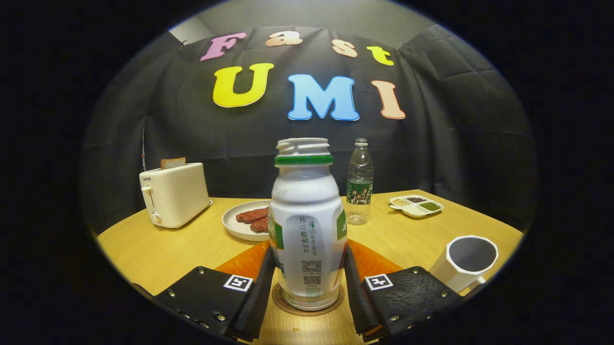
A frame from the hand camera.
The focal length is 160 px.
between the surface at (236, 234) and the white plate at (235, 223) which is further from camera Answer: The white plate at (235, 223)
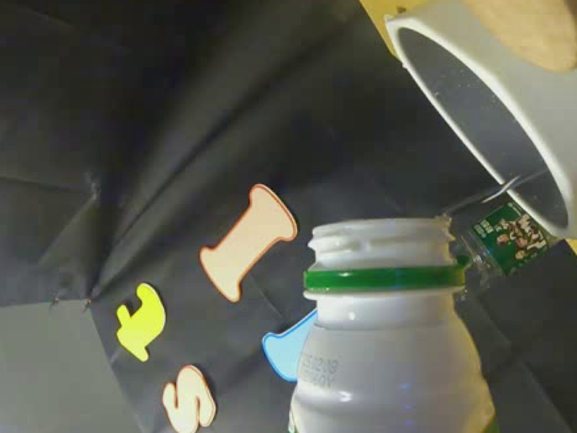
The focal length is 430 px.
between the surface at (112, 265) and the surface at (339, 182) which is further from camera Answer: The surface at (112, 265)
